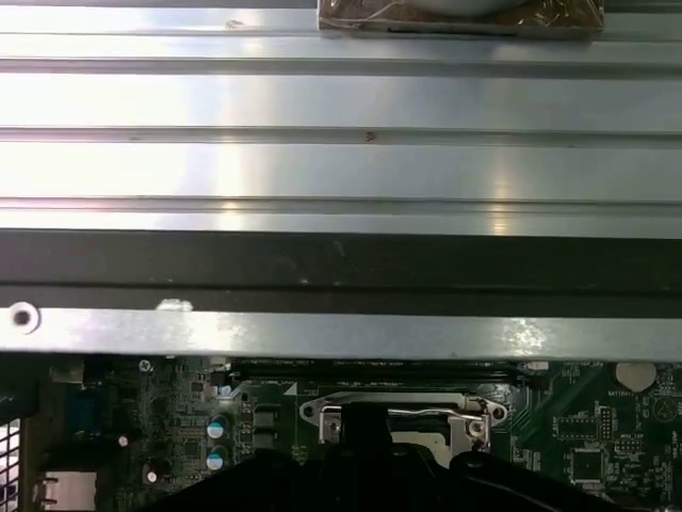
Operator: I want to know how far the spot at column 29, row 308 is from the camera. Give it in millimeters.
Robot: Maybe 63 mm.
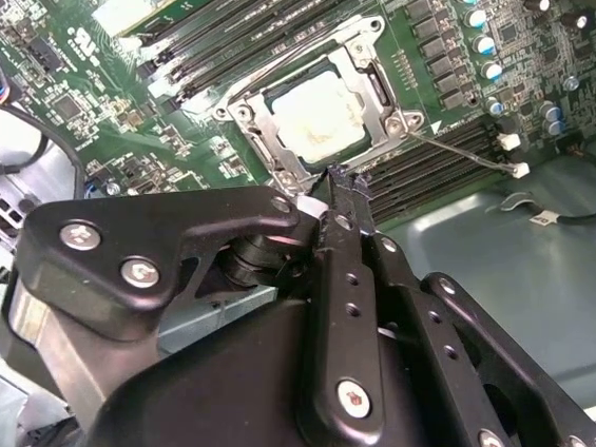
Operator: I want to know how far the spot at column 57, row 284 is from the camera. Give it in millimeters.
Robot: Maybe 66 mm.
